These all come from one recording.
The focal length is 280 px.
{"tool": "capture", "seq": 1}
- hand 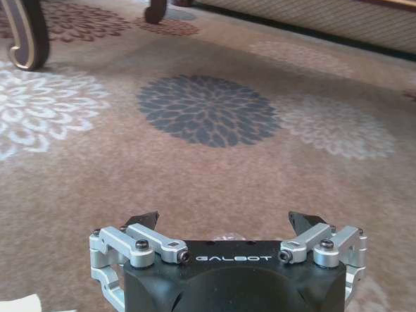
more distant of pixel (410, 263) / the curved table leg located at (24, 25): the curved table leg located at (24, 25)
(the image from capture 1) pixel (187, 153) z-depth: 0.553m
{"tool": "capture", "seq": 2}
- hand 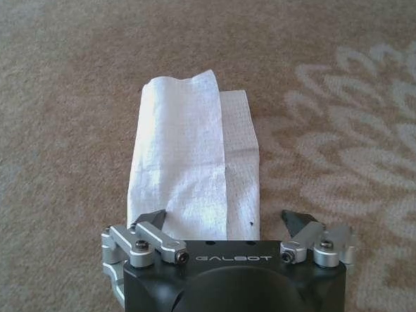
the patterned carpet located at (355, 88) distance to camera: 0.283m
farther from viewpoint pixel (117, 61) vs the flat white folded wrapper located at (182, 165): pixel (117, 61)
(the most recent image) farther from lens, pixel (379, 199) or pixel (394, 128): pixel (394, 128)
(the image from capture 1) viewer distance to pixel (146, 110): 0.655m
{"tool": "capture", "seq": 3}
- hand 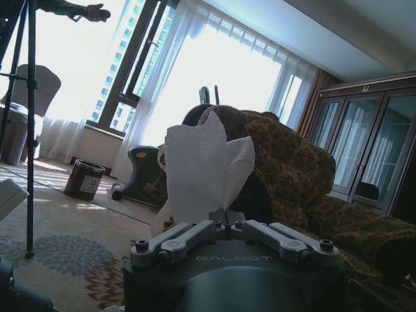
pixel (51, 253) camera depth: 1.184m
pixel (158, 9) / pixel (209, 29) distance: 0.634m
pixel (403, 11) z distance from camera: 2.440m
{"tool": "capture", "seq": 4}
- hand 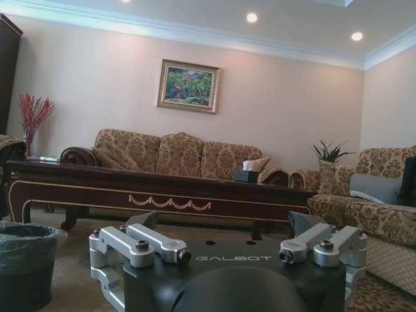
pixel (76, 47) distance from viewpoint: 3.519m
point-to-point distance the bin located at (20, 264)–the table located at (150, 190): 0.681m
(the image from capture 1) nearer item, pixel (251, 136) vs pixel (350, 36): pixel (251, 136)
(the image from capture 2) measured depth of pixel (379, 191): 0.223m
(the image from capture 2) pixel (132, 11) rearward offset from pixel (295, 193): 0.154m
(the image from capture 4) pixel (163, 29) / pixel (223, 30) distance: 0.822m
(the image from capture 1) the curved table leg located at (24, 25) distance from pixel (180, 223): 0.597m
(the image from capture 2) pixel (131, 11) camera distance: 0.381m
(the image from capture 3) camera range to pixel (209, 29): 3.290m
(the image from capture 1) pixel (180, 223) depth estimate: 0.416m
